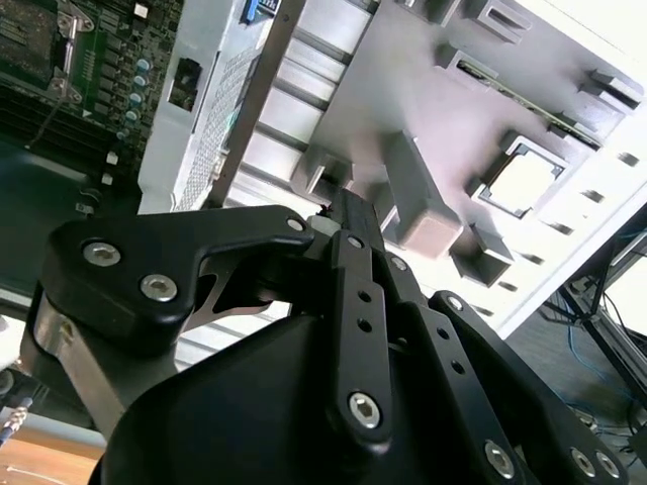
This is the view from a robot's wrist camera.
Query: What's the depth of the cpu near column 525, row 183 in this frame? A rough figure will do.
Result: Around 336 millimetres
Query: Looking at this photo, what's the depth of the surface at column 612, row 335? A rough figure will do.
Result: Around 1060 millimetres
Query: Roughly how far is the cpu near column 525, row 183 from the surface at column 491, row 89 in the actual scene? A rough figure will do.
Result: Around 84 millimetres
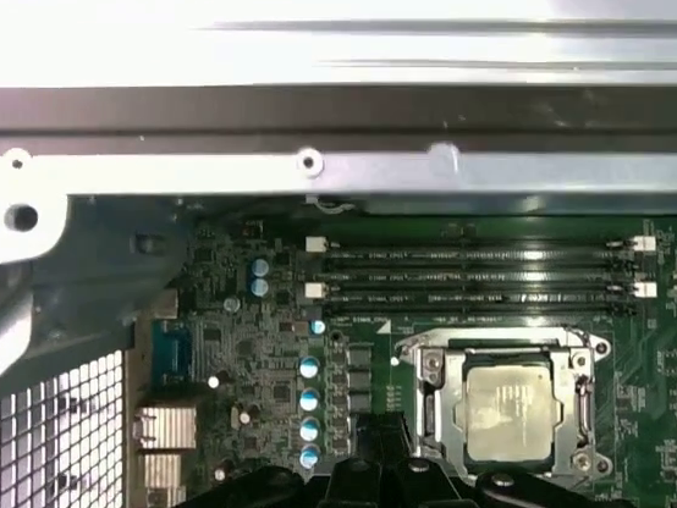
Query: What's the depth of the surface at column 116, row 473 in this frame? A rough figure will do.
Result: Around 190 millimetres
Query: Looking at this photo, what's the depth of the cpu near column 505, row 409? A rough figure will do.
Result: Around 221 millimetres
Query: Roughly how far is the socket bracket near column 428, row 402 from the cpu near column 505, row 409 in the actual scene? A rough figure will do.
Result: Around 35 millimetres
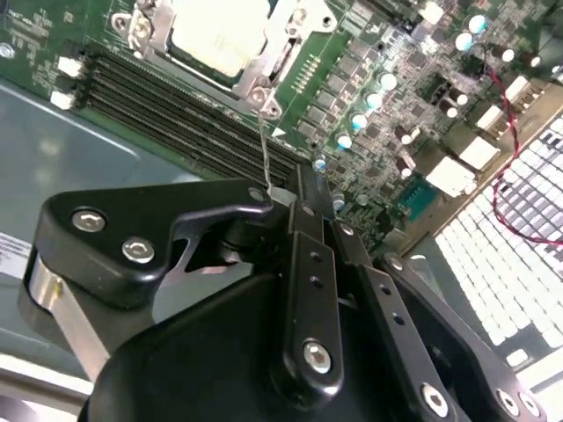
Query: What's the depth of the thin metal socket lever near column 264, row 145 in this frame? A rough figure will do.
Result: Around 214 millimetres
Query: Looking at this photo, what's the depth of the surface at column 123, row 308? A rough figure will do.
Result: Around 71 millimetres
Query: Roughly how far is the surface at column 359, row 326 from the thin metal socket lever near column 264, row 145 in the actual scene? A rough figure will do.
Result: Around 149 millimetres
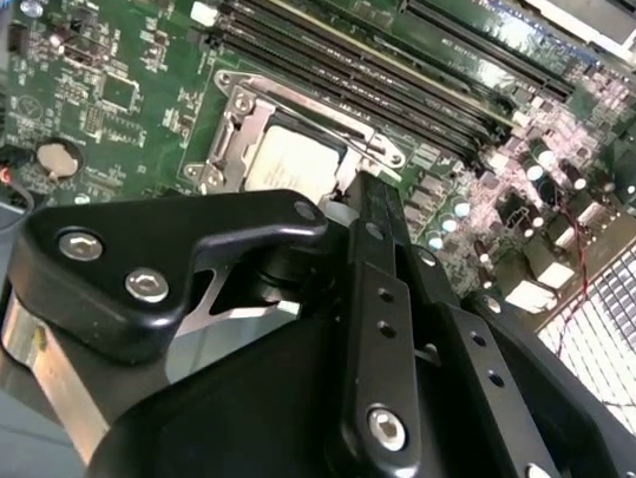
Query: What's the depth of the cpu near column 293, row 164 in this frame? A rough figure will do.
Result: Around 240 millimetres
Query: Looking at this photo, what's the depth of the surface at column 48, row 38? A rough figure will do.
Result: Around 217 millimetres
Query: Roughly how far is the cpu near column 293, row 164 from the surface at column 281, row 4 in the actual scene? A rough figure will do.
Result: Around 84 millimetres
